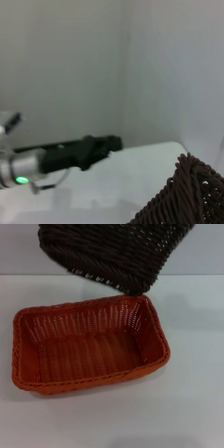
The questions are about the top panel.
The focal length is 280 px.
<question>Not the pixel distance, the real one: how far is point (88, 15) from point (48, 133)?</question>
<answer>75 cm</answer>
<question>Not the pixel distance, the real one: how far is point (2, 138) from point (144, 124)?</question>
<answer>79 cm</answer>
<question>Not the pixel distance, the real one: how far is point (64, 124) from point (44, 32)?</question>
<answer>57 cm</answer>
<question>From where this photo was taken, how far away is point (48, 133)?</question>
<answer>170 cm</answer>
